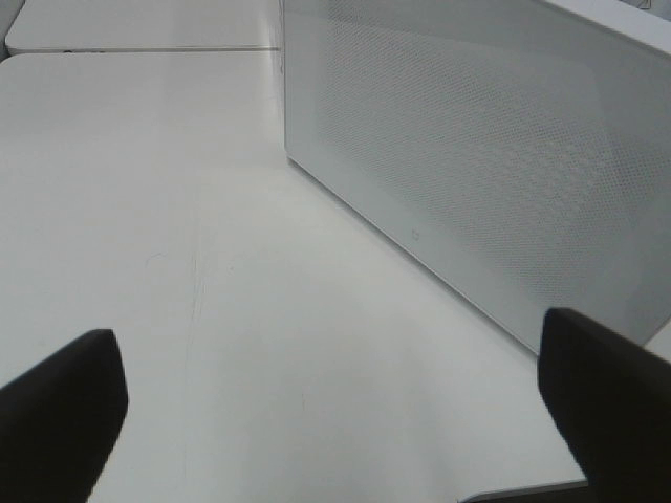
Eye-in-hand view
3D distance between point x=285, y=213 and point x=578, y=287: 269 mm.
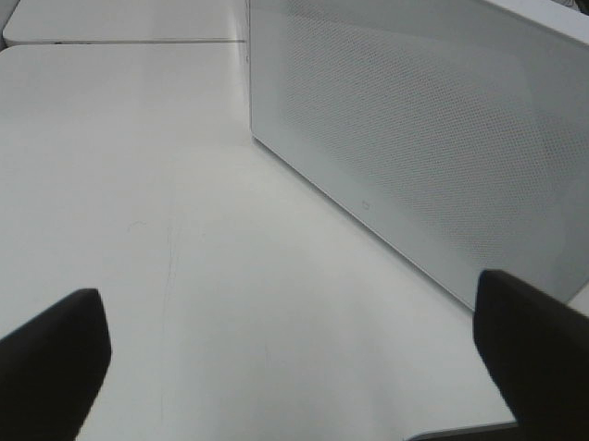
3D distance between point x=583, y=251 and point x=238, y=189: 322 mm.
